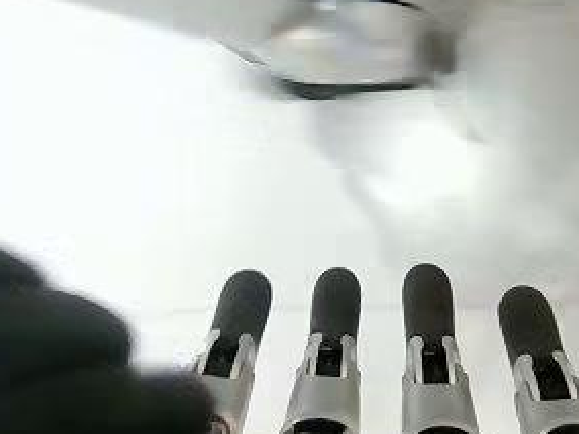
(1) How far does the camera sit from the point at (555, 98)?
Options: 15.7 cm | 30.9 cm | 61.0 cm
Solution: 61.0 cm
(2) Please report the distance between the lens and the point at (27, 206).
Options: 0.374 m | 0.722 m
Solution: 0.722 m
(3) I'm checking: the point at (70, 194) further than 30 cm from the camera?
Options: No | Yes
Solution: Yes
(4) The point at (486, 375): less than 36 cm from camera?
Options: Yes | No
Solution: No
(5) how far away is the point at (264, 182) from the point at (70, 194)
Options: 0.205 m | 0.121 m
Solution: 0.205 m
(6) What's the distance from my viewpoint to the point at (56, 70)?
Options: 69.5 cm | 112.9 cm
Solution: 69.5 cm
